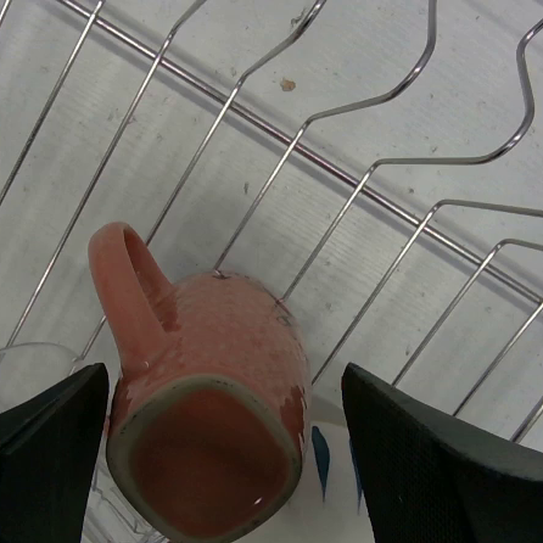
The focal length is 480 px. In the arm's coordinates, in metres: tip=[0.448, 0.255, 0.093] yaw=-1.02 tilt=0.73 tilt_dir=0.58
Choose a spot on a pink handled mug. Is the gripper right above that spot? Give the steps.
Pink handled mug: pixel (208, 432)
Going straight down, the gripper lands at: (220, 357)
Error right in the image: about -0.001 m
Error up in the image: about -0.008 m
Image right, in the arm's axes = (cos(yaw), sin(yaw)) = (cos(-1.02), sin(-1.02)) = (0.523, -0.852)
Image up, in the arm's axes = (-sin(yaw), cos(yaw)) = (0.852, 0.523)
Move = error right * image right + error up * image up = -0.001 * (0.523, -0.852) + (-0.008) * (0.852, 0.523) = (-0.007, -0.003) m
Target = tip + move = (0.448, 0.255) + (-0.007, -0.003) = (0.441, 0.252) m
Distance to move = sqrt((-0.007)^2 + (-0.003)^2) = 0.008 m
Lined up (within 0.02 m)? 0.008 < 0.02, so yes
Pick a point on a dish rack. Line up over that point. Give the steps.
Dish rack: pixel (387, 158)
Going straight down, the gripper lands at: (220, 357)
Error right in the image: about 0.070 m
Error up in the image: about 0.071 m
Image right, in the arm's axes = (cos(yaw), sin(yaw)) = (cos(-1.02), sin(-1.02)) = (0.523, -0.852)
Image up, in the arm's axes = (-sin(yaw), cos(yaw)) = (0.852, 0.523)
Move = error right * image right + error up * image up = 0.070 * (0.523, -0.852) + 0.071 * (0.852, 0.523) = (0.097, -0.023) m
Target = tip + move = (0.448, 0.255) + (0.097, -0.023) = (0.545, 0.232) m
Distance to move = sqrt(0.097^2 + (-0.023)^2) = 0.100 m
Lined up to begin with (within 0.02 m)? 0.100 >= 0.02, so no
